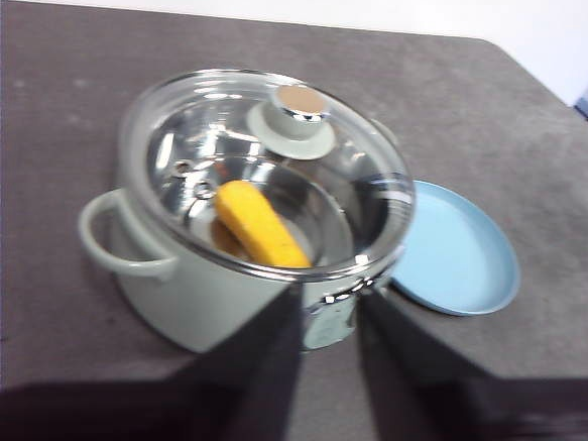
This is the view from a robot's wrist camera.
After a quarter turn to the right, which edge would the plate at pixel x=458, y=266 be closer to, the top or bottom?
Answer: bottom
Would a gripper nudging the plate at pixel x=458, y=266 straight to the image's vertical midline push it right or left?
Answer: left
